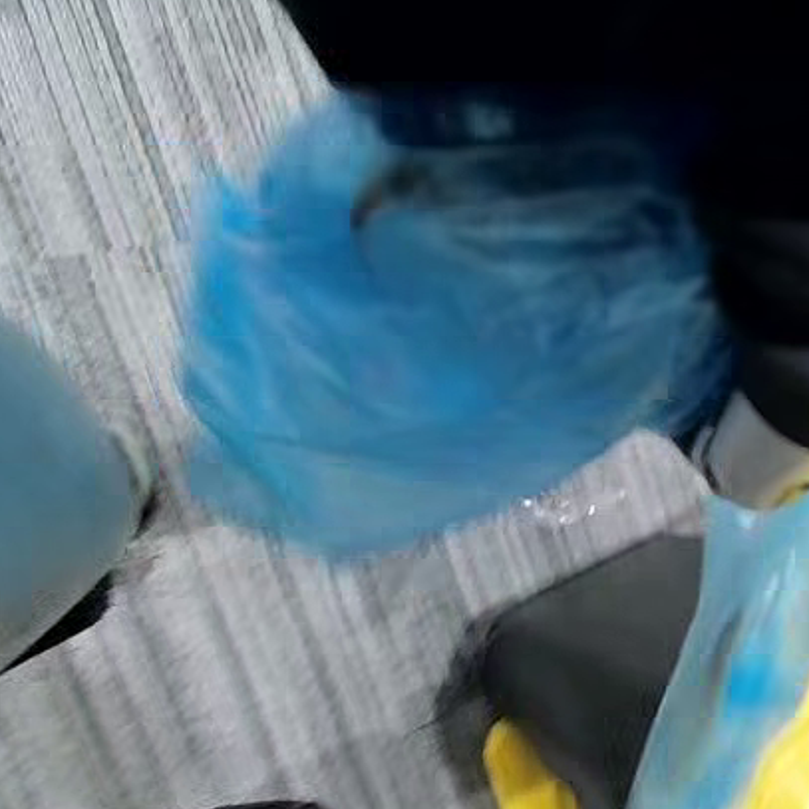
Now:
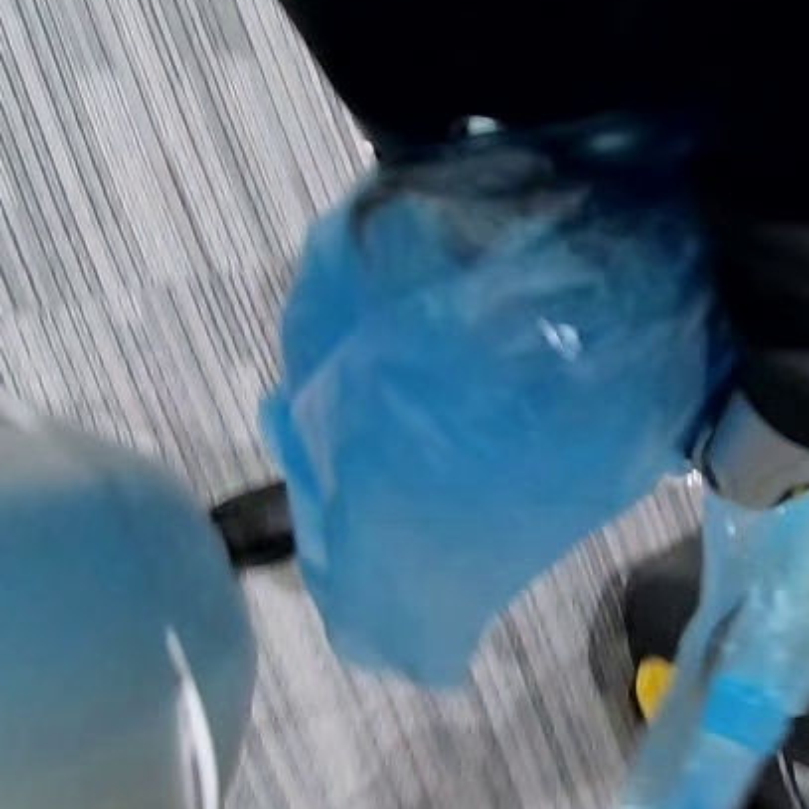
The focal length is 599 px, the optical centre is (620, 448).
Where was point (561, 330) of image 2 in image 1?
moved
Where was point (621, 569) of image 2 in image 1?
[482, 614]
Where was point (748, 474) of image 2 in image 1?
on the gripper
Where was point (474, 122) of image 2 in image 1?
moved
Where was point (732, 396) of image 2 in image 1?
on the gripper
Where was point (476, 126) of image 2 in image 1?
moved
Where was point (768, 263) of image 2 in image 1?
on the gripper
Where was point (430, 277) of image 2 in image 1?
moved
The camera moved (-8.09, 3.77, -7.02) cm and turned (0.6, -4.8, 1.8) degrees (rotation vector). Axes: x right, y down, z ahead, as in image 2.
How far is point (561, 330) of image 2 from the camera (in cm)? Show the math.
Same point in image 1: it moved, so can't triangulate
Depth ~ 8.3 cm
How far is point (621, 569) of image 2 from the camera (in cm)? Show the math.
Same point in image 1: (482, 614)
Lens distortion: small
With the camera's turn undone = (482, 614) rotated by (-0.6, 4.8, -1.8) degrees = (539, 622)
Parallax in x = 539 - 621 = -82 px
Pixels from centre = 539 - 620 = -81 px
Depth = (focal length * move right - pixels from centre * move ahead) / parallax = (599 * (-8.09) - (-81) * (-7.02)) / (-82) = (-4845.91 - 568.62) / (-82) = -5414.53 / (-82) = 66.0 cm
